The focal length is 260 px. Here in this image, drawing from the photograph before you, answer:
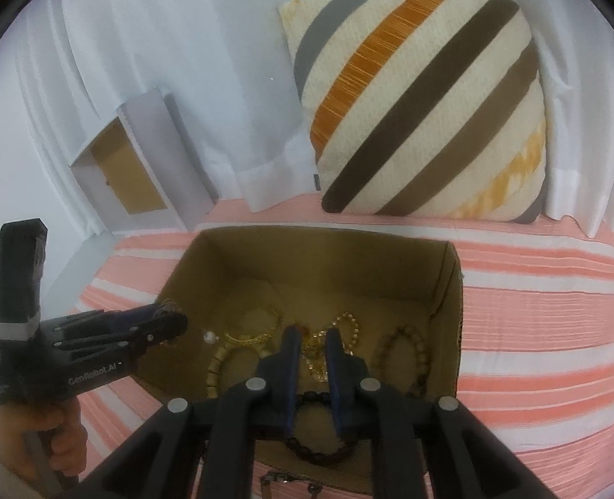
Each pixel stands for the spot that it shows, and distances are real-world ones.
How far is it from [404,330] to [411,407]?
18.9 centimetres

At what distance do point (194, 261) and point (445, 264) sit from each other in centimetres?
28.1

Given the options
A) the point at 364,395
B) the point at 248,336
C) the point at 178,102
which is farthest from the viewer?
the point at 178,102

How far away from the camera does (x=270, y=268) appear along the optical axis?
313mm

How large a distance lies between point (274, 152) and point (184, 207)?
0.749 feet

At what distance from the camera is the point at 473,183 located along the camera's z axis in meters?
0.288

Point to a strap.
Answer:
(266, 489)

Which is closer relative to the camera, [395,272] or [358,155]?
[395,272]

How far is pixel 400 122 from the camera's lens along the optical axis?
0.281 metres

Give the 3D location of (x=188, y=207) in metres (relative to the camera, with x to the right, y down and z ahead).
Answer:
(-0.255, -0.092, 0.504)

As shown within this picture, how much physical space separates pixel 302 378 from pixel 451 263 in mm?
178

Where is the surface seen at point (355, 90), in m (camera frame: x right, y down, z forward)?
(0.062, -0.211, 0.285)

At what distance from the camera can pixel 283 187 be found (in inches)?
18.74

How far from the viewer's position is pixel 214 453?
4.2cm

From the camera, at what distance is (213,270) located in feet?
1.074

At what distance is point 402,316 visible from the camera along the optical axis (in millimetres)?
255

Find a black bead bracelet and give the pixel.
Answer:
[318, 451]

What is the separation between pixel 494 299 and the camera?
0.780 feet

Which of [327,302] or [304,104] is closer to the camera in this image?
[327,302]
